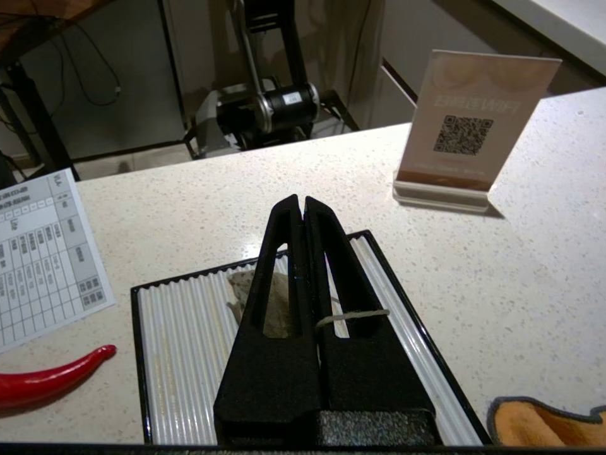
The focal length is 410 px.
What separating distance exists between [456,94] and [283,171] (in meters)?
0.191

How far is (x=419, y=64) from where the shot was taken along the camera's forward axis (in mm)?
1228

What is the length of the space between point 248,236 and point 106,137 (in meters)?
1.680

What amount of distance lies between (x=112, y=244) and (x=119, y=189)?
7.6 centimetres

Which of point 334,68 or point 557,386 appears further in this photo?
point 334,68

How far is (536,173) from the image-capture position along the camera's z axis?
0.493m

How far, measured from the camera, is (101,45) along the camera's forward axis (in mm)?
1530

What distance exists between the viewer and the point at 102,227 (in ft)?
1.329

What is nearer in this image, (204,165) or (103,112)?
(204,165)

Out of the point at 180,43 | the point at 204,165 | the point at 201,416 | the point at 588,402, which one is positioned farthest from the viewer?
the point at 180,43

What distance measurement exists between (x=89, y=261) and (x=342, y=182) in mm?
278

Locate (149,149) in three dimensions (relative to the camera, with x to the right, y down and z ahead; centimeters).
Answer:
(-72.0, -36.7, 186.7)

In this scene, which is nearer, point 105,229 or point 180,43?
point 105,229

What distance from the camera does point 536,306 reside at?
1.247 feet

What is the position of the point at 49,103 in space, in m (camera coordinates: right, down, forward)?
(-1.048, -0.513, 1.606)

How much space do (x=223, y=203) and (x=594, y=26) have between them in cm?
72.2

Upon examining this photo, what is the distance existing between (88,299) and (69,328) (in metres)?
0.029

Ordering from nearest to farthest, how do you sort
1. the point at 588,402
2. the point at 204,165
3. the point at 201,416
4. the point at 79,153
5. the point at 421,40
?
the point at 201,416 → the point at 588,402 → the point at 204,165 → the point at 421,40 → the point at 79,153

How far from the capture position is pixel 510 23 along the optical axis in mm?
884

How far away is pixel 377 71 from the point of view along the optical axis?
1476mm

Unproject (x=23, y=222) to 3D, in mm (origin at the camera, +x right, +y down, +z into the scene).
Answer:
(-296, -6, 406)

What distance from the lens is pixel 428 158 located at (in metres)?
0.437

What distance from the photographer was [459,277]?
0.394 meters
